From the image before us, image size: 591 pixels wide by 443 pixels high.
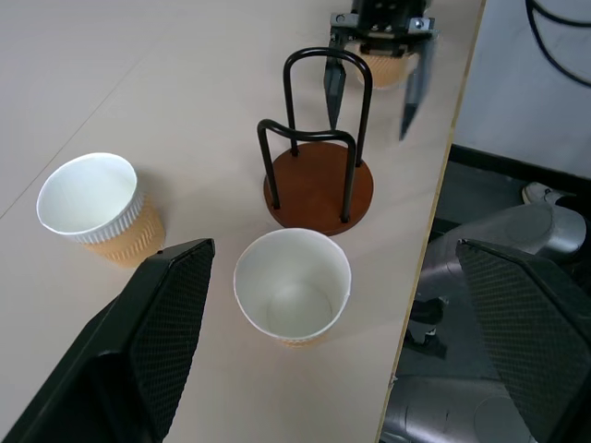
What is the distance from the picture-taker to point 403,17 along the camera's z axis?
10.34 inches

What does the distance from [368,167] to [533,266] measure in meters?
0.299

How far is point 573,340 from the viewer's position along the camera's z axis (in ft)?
0.205

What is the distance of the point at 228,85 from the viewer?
434 millimetres

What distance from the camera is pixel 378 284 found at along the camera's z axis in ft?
1.027

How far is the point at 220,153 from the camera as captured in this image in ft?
1.271

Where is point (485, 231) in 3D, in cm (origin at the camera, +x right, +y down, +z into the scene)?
(26.1, 1.1, 50.1)

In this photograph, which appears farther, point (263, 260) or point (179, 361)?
point (263, 260)

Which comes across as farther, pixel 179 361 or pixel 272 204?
pixel 272 204

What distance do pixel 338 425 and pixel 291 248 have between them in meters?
0.138

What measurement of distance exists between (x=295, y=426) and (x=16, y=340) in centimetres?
25.4

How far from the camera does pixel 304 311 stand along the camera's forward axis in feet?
1.005

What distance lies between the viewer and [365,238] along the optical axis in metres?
0.332

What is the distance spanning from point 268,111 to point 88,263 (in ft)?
0.798

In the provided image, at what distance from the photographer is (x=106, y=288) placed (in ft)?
1.070

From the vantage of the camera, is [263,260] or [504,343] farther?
[263,260]

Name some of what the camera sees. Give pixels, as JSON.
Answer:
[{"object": "paper cup", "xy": [387, 65]}]

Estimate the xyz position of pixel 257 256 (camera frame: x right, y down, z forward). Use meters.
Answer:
(-0.027, 0.022, 0.246)
